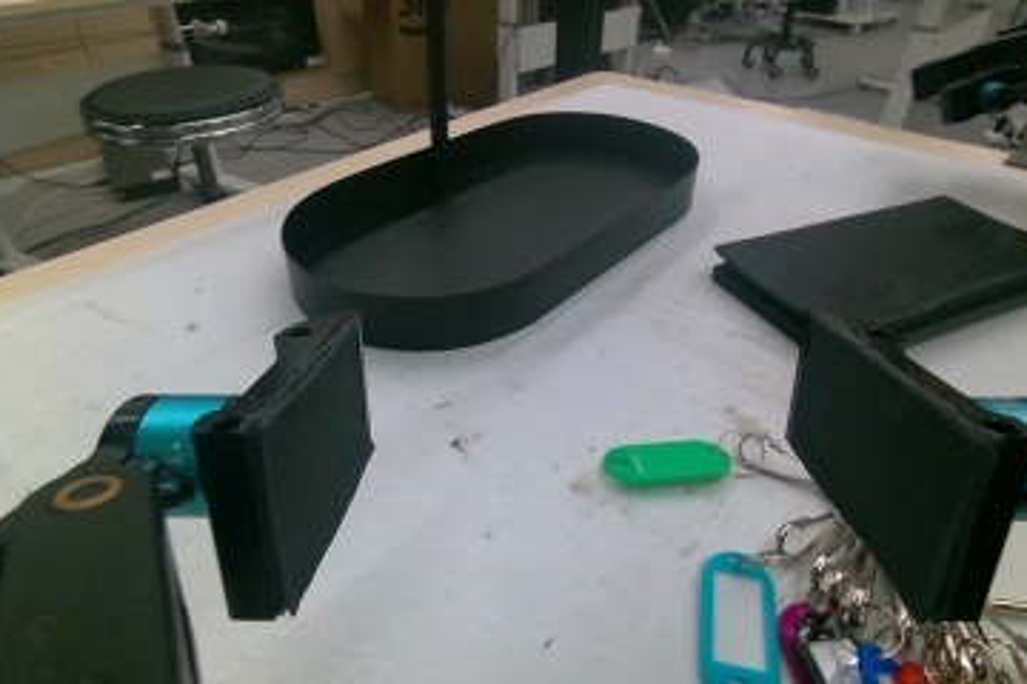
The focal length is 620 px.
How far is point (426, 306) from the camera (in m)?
0.272
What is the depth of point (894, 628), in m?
0.175
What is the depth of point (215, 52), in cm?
229.8
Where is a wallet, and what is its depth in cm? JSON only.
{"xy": [914, 266], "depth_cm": 32.7}
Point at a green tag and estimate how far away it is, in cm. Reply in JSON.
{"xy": [686, 463], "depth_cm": 23.0}
